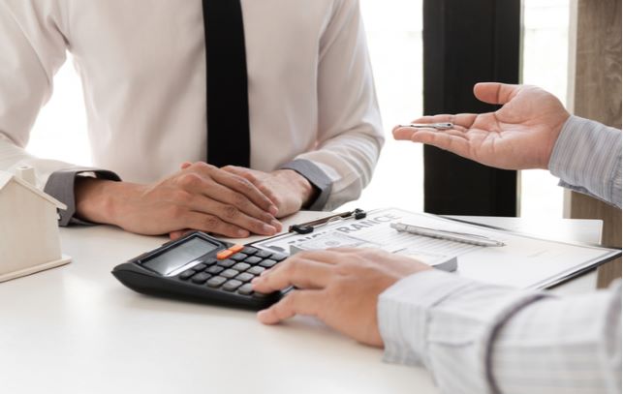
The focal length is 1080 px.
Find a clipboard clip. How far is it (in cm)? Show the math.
Pixel: (327, 221)
Edge pixels: (288, 230), (366, 212)
Apparent span = √((366 - 288)² + (230 - 212)²) = 80 px
Actual span ≈ 9.3 cm
Distance from the camera = focal length × actual span / apparent span = 1080 × 9.3 / 80 = 125.5 cm
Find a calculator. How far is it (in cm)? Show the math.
Pixel: (202, 272)
Edge pixels: (114, 268), (285, 291)
Apparent span = √((285 - 114)² + (291 - 268)²) = 173 px
Actual span ≈ 17.0 cm
Distance from the camera = focal length × actual span / apparent span = 1080 × 17.0 / 173 = 106.1 cm
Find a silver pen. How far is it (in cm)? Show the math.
Pixel: (447, 234)
Edge pixels: (389, 225), (505, 245)
Apparent span = √((505 - 389)² + (245 - 225)²) = 118 px
Actual span ≈ 12.7 cm
Distance from the camera = focal length × actual span / apparent span = 1080 × 12.7 / 118 = 116.2 cm
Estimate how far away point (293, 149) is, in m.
1.628
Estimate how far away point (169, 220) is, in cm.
127.3
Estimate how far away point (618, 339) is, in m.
0.789
